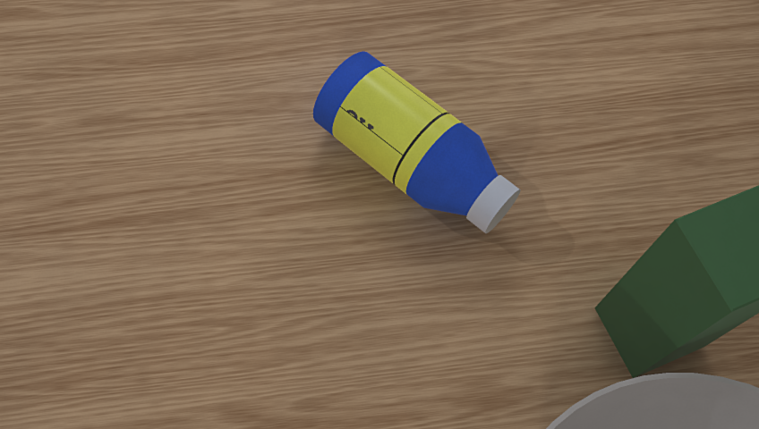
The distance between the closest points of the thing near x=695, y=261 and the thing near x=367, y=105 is 6.9 cm.
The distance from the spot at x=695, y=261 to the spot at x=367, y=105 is 18.9 cm.
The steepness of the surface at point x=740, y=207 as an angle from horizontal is 0 deg.
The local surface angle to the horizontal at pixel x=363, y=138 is 60 deg.
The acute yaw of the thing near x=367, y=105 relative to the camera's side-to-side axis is 41 deg.
